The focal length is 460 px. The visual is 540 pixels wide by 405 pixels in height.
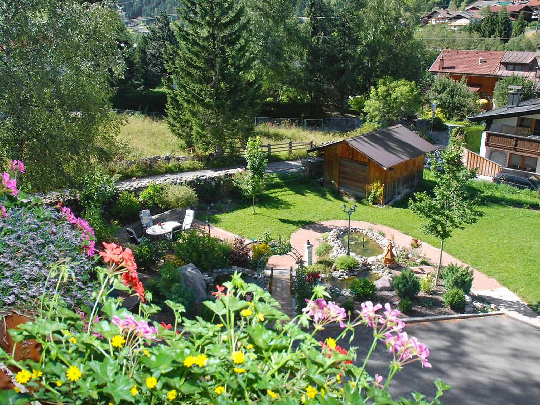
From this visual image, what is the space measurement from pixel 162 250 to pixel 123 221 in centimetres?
438

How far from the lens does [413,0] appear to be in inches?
1476

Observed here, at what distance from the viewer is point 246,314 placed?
10.2 feet

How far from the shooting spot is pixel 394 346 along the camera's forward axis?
3.12 metres

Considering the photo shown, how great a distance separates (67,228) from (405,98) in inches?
1175

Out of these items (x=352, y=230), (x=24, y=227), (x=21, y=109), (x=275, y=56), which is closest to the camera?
(x=24, y=227)

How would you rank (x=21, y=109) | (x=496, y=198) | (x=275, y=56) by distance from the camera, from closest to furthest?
(x=21, y=109) < (x=496, y=198) < (x=275, y=56)

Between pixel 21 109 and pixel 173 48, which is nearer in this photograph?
pixel 21 109

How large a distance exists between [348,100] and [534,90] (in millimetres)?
16856

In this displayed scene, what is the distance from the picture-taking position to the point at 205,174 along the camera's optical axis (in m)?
21.4

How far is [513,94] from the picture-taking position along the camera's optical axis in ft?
99.9

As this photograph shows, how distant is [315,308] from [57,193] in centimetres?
1598

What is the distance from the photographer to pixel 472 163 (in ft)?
92.6

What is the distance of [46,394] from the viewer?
2.56 m

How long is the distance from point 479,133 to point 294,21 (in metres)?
17.2

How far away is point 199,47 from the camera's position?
23.4 meters

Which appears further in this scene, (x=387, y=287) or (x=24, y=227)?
(x=387, y=287)

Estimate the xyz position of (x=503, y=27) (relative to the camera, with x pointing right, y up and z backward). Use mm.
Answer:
(37765, 28287, -74938)

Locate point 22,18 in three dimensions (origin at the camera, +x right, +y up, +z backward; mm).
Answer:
(-6393, 4757, -11969)

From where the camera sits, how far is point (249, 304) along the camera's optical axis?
312cm

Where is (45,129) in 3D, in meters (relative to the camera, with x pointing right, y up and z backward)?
(-6.08, 1.98, -12.54)

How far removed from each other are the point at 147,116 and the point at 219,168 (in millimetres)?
13235
